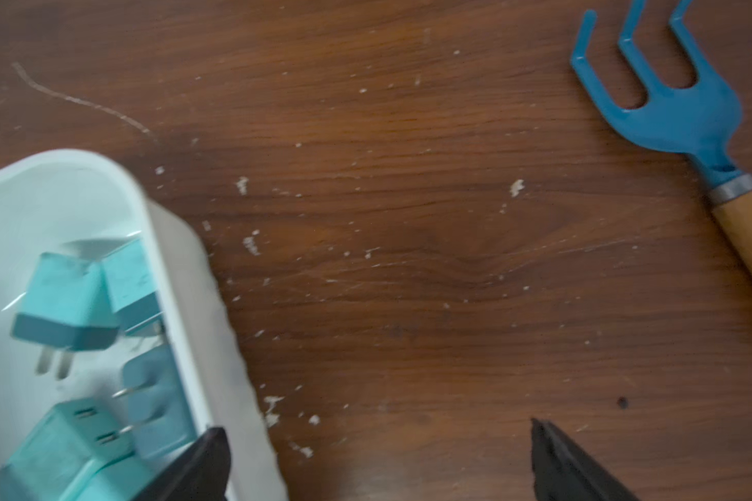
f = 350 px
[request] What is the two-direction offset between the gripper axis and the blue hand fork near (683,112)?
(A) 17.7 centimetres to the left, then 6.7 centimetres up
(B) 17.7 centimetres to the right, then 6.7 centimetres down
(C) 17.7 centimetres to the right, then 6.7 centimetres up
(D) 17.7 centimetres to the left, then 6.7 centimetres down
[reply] C
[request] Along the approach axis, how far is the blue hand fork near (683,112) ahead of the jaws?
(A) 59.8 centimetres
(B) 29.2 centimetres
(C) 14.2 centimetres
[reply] C
